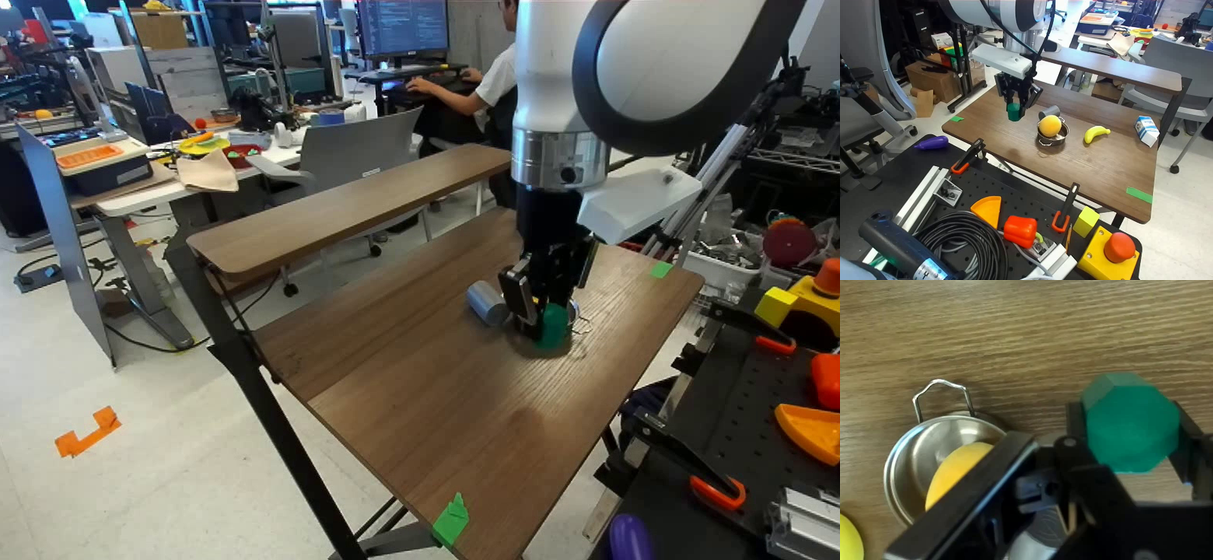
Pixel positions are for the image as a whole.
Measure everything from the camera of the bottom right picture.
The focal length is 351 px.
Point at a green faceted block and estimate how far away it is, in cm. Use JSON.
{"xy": [1136, 430], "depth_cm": 14.6}
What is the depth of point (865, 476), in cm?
27.5
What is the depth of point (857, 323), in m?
0.246
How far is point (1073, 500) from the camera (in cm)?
10.2
